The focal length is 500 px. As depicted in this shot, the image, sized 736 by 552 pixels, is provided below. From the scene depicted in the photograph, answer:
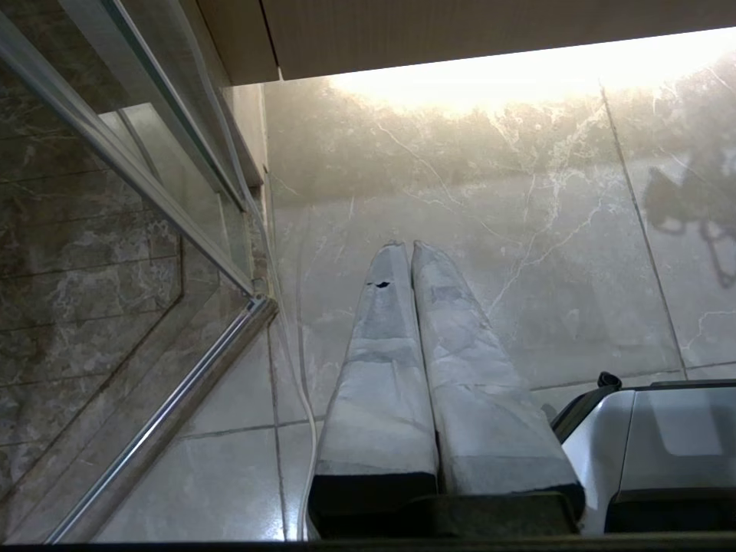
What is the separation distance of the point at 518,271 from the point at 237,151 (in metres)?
0.435

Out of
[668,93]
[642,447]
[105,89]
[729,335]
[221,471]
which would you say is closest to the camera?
[105,89]

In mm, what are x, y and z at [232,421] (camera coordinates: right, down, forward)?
(-188, 199, 673)

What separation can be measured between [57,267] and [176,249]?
0.168m

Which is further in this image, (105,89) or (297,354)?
(297,354)

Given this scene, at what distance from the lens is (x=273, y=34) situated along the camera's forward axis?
526mm

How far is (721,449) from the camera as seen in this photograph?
0.449 metres

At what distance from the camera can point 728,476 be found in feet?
1.455

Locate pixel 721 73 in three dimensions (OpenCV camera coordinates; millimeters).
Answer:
(594, -342, 852)

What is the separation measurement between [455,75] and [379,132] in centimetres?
16.9

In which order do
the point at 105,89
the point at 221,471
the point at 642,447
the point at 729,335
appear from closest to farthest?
the point at 105,89 → the point at 642,447 → the point at 221,471 → the point at 729,335

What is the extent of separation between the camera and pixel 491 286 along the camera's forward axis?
744 millimetres

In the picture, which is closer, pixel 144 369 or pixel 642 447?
pixel 642 447

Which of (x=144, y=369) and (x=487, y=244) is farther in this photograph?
(x=487, y=244)

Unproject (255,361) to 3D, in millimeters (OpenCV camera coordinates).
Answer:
(-162, 122, 700)

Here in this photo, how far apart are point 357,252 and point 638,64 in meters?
0.583

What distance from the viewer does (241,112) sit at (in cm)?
62.9

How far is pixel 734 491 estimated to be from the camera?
440 millimetres

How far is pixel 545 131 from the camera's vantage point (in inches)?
32.21

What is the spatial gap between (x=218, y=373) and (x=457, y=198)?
43.9 centimetres

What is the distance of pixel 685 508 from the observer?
1.431ft

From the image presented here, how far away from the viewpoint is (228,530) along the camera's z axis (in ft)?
2.083

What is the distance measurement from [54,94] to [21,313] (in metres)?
0.551
